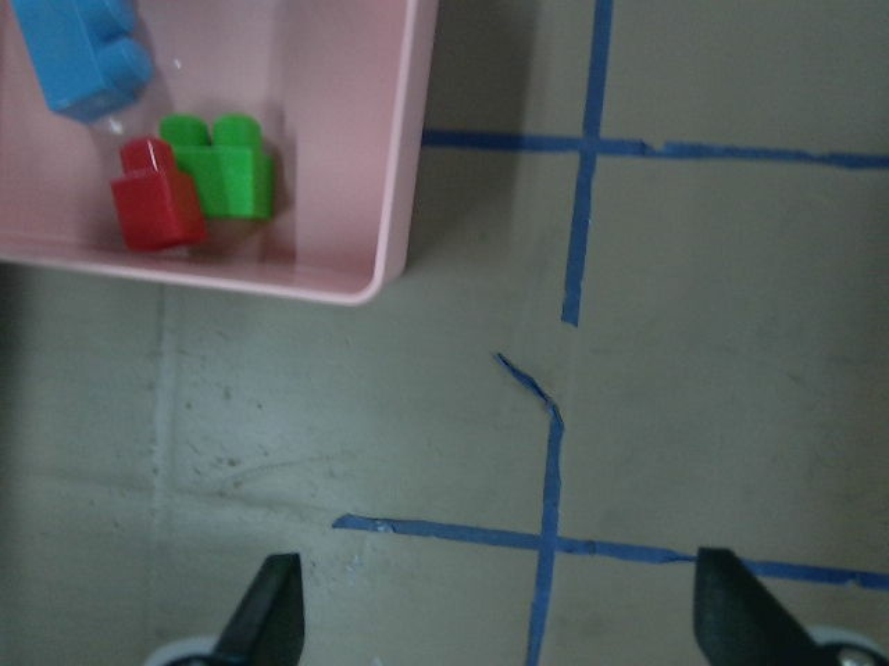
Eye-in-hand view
> Is 10 centimetres more than the distance from the fingertips to the red block @ x=157, y=210? (Y/N)
N.
> From the fingertips, how far forward (along the gripper axis) is the green block @ x=229, y=168? Use cm.
21.0 centimetres.
> In the camera's picture, would you move the gripper up or down to point at the green block @ x=229, y=168?
Up.
> Looking at the gripper, is the green block @ x=229, y=168 off to its left or its right?
Left.
